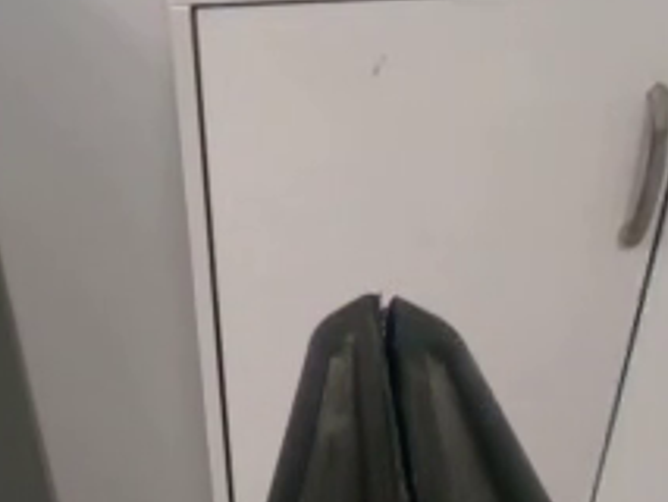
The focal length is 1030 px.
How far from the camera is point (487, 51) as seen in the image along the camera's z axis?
60.1cm

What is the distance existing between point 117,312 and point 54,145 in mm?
200

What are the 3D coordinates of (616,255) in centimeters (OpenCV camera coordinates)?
(18.8, 0.5, 69.4)

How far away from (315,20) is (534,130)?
151 mm

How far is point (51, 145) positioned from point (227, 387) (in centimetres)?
36.2

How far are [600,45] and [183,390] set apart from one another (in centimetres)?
67.1

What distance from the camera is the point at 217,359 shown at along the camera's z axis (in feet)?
2.318

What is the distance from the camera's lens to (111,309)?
3.522 feet

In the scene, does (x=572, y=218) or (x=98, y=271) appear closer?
(x=572, y=218)

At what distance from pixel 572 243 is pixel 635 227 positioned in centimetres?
4.0

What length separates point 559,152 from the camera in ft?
2.110

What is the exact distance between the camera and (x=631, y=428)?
787 millimetres

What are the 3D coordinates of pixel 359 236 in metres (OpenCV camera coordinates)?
(0.016, -0.008, 0.665)

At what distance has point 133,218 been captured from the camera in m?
1.017

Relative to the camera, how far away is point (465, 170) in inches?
25.32

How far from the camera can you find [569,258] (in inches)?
27.21

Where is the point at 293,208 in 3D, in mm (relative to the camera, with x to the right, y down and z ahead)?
(-26, -25, 646)

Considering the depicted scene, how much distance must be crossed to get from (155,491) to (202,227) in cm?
67.0

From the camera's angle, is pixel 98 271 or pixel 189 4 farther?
pixel 98 271

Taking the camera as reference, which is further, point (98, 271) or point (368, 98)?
point (98, 271)

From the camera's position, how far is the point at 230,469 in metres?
0.773
